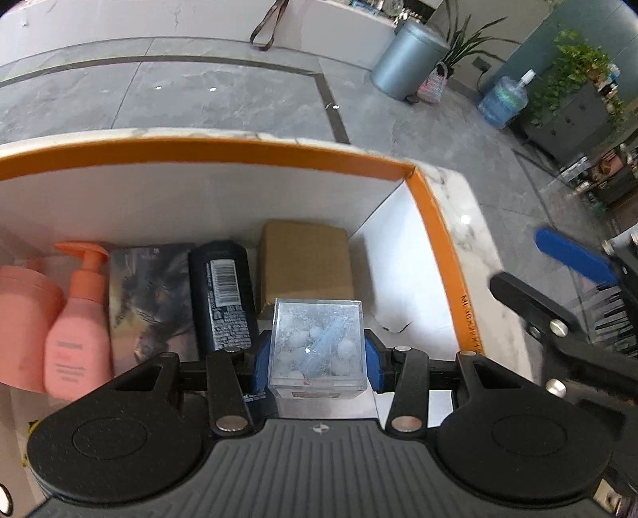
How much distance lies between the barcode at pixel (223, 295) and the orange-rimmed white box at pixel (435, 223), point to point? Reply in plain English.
The direct distance between the barcode at pixel (223, 295) and the orange-rimmed white box at pixel (435, 223) works out to 0.13 m.

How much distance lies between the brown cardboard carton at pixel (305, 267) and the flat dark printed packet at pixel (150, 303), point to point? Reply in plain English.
The direct distance between the brown cardboard carton at pixel (305, 267) and the flat dark printed packet at pixel (150, 303) works out to 0.10 m.

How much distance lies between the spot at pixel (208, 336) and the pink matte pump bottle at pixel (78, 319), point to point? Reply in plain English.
The direct distance between the spot at pixel (208, 336) and the pink matte pump bottle at pixel (78, 319) works out to 0.08 m.

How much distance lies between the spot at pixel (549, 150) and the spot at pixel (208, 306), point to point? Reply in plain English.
The direct distance between the spot at pixel (549, 150) and the spot at pixel (208, 306) works out to 3.21 m.

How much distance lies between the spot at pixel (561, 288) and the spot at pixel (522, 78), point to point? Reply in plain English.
The direct distance between the spot at pixel (561, 288) and the spot at pixel (522, 78) works out to 1.51 m.

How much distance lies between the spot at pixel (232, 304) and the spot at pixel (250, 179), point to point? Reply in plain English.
The direct distance between the spot at pixel (232, 304) and the spot at pixel (250, 179) works out to 0.08 m.

